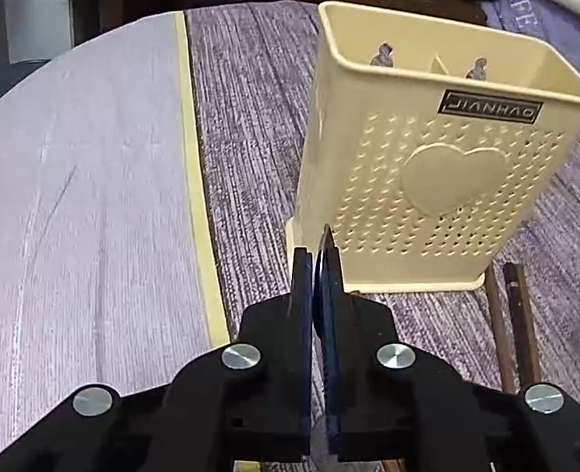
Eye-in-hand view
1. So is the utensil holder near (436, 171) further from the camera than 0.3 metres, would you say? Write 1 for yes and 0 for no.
0
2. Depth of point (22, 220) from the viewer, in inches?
Around 11.2 inches.
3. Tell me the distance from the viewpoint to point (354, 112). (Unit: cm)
Point (354, 112) sits about 19.4 centimetres away.
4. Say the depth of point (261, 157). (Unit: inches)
14.4 inches from the camera.
